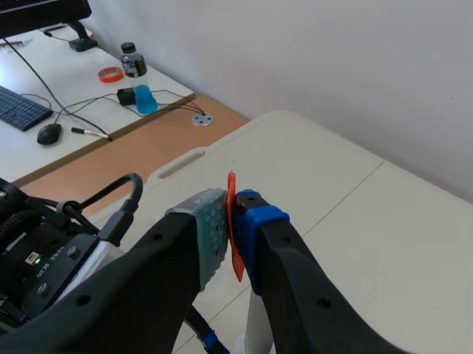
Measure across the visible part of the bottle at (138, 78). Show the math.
Real span ≈ 22.6 cm
Edge pixels: (126, 42), (150, 113)
Span in the image = √((150 − 126)² + (113 − 42)²) = 75 px
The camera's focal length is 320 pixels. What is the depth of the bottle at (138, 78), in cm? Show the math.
Distance from the camera = focal length × real span ÷ span in the image = 320 × 22.6 ÷ 75 = 96.4 cm
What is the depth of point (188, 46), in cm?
104.8
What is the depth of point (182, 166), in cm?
60.6
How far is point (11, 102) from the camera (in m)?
1.099
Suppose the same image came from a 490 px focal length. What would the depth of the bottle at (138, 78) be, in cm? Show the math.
Distance from the camera = focal length × real span ÷ span in the image = 490 × 22.6 ÷ 75 = 147.7 cm
